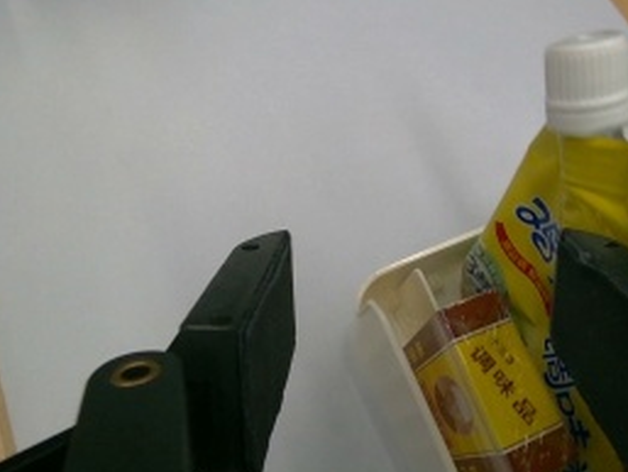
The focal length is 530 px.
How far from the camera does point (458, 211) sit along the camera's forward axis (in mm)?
336

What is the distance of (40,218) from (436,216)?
22.6 cm

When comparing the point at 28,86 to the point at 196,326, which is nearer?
the point at 196,326

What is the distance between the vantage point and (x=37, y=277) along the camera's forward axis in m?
0.291

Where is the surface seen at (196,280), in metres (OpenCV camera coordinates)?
(-0.062, 0.024, 0.299)

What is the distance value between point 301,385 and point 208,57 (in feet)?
0.727

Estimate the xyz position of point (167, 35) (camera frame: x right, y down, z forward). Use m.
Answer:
(-0.096, -0.133, 0.366)

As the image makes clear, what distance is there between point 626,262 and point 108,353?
255 millimetres

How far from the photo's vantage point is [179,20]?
0.372 meters

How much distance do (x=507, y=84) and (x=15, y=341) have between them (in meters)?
0.352

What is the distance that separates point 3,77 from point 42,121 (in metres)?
0.040

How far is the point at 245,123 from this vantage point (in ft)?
1.129

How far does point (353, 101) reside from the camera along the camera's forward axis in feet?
1.187

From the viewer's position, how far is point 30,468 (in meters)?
0.066

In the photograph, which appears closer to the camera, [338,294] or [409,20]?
[338,294]

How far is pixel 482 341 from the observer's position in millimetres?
174

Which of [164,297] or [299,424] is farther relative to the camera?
[164,297]

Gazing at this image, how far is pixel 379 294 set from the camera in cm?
26.9

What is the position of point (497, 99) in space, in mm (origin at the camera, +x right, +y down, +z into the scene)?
(136, -101, 379)

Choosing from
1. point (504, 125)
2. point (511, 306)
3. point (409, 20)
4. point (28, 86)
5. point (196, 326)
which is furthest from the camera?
point (409, 20)

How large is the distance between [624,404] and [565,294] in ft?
0.077

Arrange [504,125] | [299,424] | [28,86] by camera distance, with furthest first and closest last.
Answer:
[504,125] → [28,86] → [299,424]

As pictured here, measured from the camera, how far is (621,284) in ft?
0.245
